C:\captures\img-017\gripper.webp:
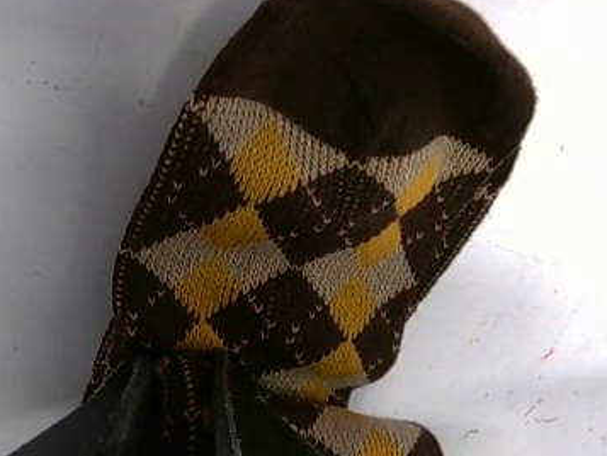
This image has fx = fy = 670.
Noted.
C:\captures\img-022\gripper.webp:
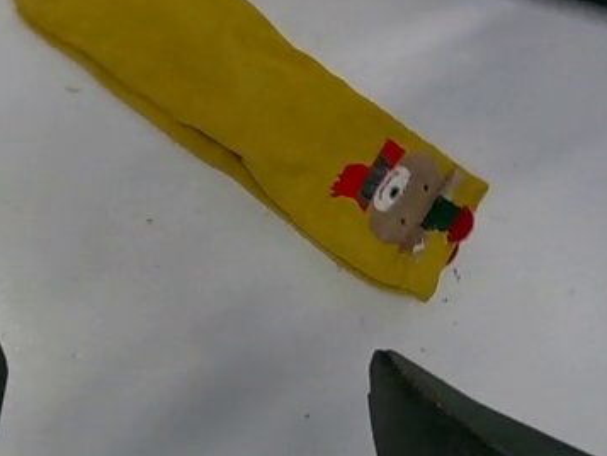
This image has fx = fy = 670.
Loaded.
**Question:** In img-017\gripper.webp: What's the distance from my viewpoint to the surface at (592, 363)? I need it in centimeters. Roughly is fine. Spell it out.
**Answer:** twenty-seven centimetres

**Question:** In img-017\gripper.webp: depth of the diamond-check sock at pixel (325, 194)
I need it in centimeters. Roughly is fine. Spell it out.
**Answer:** fourteen centimetres

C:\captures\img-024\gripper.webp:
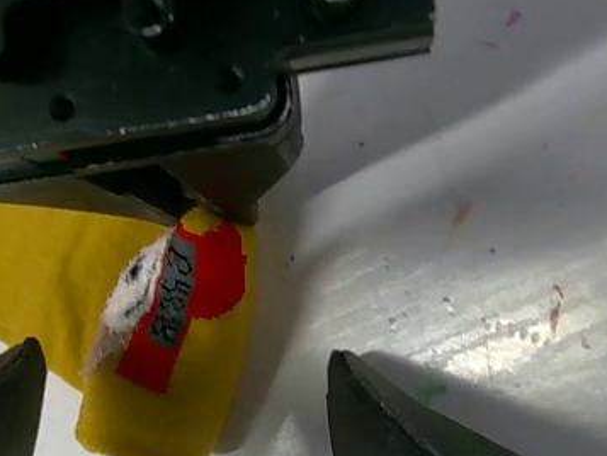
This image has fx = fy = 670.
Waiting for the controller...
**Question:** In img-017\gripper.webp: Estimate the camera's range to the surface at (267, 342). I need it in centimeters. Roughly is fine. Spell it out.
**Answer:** fifteen centimetres

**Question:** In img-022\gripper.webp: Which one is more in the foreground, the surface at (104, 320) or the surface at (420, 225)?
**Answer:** the surface at (104, 320)

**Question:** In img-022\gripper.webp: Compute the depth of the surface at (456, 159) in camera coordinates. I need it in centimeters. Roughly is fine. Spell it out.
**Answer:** forty centimetres

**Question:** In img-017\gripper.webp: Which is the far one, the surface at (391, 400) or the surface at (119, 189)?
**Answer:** the surface at (391, 400)

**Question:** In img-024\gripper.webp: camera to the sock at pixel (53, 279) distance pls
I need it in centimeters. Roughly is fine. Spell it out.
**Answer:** twenty centimetres

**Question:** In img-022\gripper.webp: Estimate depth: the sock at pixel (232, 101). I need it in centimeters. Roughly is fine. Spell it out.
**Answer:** thirty-four centimetres

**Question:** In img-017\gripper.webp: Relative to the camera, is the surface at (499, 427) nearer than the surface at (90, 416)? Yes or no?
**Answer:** no

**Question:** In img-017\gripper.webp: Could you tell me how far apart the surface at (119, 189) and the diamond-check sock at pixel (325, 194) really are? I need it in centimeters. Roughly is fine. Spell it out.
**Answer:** four centimetres

